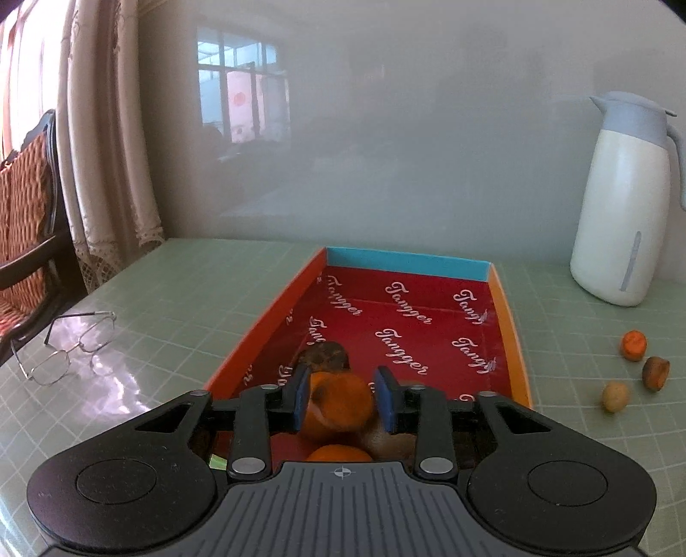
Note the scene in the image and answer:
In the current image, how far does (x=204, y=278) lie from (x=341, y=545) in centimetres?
40.3

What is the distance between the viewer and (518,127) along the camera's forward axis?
0.348 meters

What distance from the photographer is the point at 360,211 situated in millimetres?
479

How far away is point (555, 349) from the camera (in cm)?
24.7

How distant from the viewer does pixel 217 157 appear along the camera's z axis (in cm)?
50.0

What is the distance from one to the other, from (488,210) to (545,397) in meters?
0.301

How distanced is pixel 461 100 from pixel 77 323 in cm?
58.5

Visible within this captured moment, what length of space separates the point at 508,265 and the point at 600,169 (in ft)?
0.612

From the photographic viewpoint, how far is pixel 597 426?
6.58 inches

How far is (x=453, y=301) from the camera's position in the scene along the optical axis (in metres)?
0.303

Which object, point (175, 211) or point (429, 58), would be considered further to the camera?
point (175, 211)

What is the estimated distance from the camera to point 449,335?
27.6 centimetres

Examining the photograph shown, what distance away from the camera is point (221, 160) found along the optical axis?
502 mm

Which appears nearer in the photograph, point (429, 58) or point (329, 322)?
point (329, 322)

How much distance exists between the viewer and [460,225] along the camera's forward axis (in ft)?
1.453

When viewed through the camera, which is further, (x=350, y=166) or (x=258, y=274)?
(x=350, y=166)

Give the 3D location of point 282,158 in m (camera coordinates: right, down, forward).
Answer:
(-0.096, -0.219, 0.472)

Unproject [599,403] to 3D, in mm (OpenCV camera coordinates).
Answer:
(205, 86, 185)

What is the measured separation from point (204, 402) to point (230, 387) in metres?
0.093

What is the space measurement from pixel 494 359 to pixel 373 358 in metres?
0.097

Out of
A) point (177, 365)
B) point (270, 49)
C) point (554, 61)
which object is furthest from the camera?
point (270, 49)

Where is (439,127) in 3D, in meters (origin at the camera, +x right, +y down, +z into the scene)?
(0.133, -0.234, 0.385)

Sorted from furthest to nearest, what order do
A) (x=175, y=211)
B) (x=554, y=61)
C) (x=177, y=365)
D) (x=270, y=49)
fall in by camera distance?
1. (x=175, y=211)
2. (x=270, y=49)
3. (x=554, y=61)
4. (x=177, y=365)
